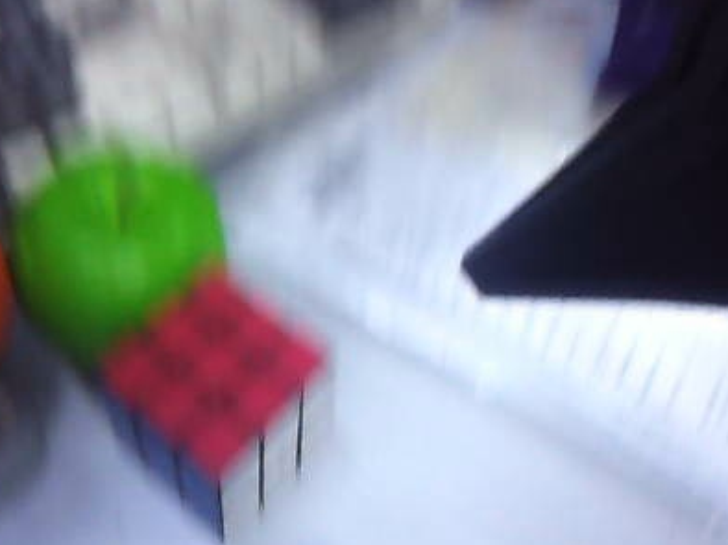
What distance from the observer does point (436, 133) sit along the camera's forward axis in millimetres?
401

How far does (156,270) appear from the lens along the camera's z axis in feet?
0.94

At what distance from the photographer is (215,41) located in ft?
1.25

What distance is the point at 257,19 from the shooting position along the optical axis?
390 mm

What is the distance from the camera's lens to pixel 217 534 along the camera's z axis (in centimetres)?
29.2

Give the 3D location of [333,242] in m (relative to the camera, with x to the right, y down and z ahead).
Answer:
(-0.013, -0.013, 0.365)

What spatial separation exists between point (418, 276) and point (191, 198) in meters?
0.11

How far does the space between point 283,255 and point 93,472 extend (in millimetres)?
116

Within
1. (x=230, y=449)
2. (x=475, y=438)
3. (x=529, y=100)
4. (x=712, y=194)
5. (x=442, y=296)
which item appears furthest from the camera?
(x=529, y=100)

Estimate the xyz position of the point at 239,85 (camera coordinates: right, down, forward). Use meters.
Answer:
(-0.056, -0.084, 0.373)

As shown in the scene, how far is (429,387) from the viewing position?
1.097 ft

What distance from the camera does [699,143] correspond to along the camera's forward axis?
5.84 inches

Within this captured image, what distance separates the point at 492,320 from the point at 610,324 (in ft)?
0.16

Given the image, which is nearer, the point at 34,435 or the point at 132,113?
the point at 34,435

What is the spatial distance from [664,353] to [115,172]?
227 millimetres

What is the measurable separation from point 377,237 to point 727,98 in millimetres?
236

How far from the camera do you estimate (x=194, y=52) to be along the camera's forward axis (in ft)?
1.23

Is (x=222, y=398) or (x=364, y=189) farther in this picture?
(x=364, y=189)

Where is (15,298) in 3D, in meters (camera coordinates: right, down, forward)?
(-0.123, 0.009, 0.295)

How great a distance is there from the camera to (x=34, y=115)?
0.34 m

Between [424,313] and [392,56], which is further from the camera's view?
[392,56]

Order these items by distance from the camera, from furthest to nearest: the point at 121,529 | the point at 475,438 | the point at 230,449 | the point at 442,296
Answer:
the point at 442,296, the point at 475,438, the point at 121,529, the point at 230,449

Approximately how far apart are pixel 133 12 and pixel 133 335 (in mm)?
176
